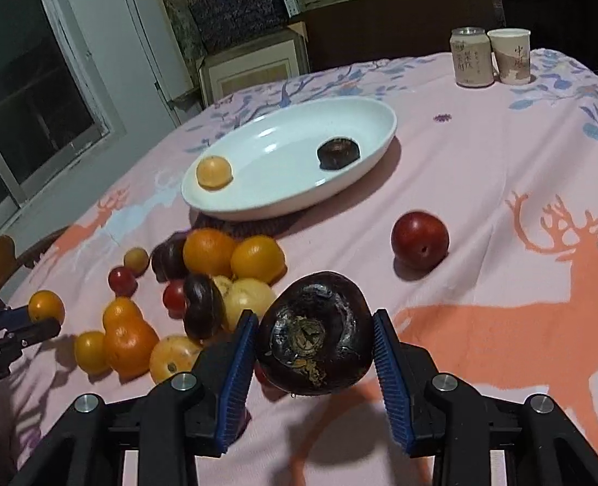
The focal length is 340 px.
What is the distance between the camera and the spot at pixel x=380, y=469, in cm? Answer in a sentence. The estimated depth of the spot at pixel x=380, y=469 from the camera is 13.1 cm.
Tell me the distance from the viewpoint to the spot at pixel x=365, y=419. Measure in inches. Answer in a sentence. In this image, the depth of the spot at pixel x=365, y=419 is roughly 6.0 in.
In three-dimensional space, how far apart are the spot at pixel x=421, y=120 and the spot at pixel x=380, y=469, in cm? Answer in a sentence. The distance separating the spot at pixel x=421, y=120 and the spot at pixel x=380, y=469 is roughly 38.7 cm.
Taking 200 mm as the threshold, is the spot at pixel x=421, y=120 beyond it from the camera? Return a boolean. True
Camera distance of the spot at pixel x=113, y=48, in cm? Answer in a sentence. In this image, the depth of the spot at pixel x=113, y=48 is roughly 122.8 cm.
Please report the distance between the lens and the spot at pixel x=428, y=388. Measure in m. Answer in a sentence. Looking through the camera, the spot at pixel x=428, y=388 is about 0.071 m away.
